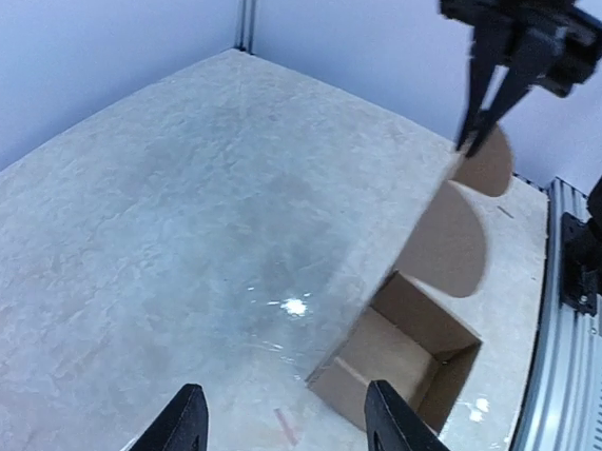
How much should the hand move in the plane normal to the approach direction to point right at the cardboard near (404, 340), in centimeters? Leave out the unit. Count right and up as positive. 12.2, -17.4
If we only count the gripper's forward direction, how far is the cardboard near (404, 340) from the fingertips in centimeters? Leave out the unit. 18.7
